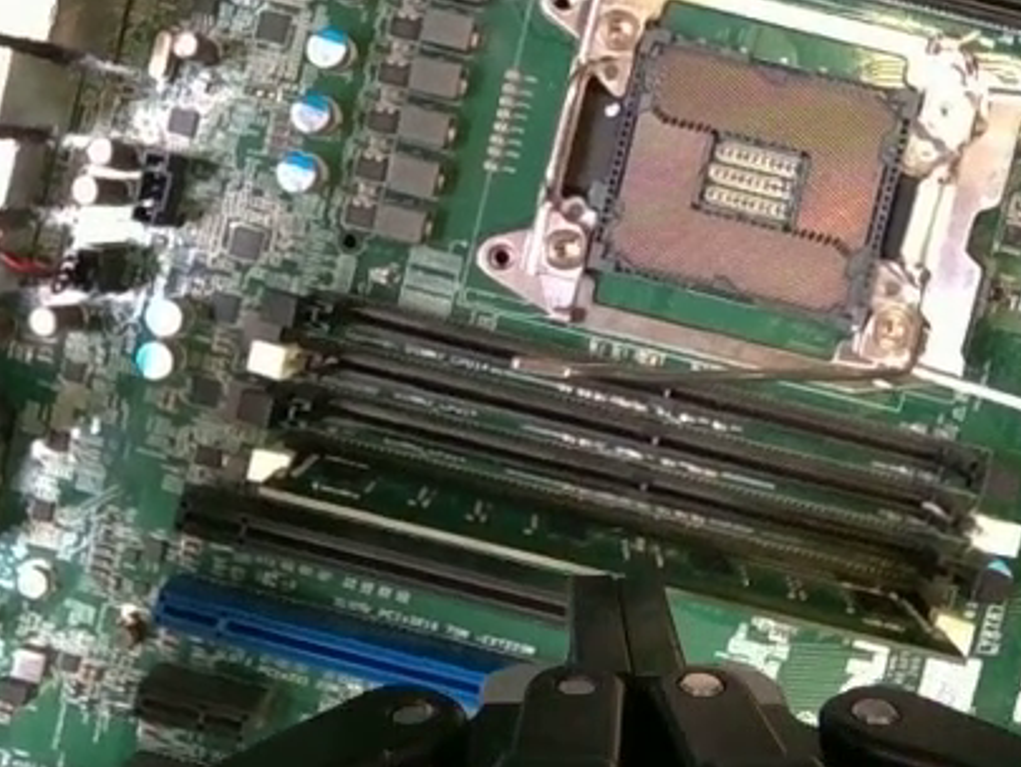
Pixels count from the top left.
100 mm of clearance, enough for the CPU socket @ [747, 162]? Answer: yes
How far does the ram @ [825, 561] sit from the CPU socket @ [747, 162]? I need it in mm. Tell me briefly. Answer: Roughly 87 mm.
